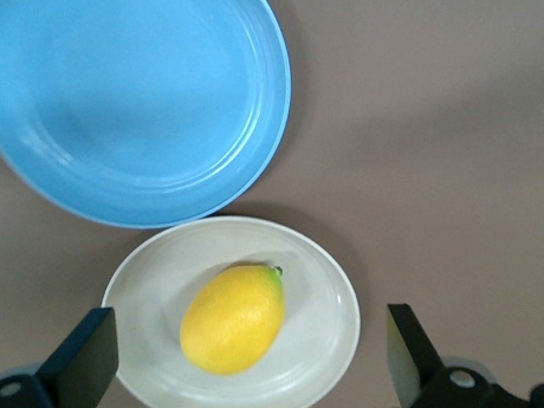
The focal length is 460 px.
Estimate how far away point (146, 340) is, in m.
0.354
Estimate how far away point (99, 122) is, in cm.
30.3
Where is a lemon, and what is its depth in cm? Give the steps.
Position in the image: (231, 322)
Endpoints: (207, 370), (260, 264)
Apparent size = √((260 - 207)² + (370 - 264)²) = 119 px
True size ≈ 7.6 cm
Depth = focal length × true size / apparent size = 460 × 7.6 / 119 = 29.4 cm
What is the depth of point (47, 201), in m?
0.329
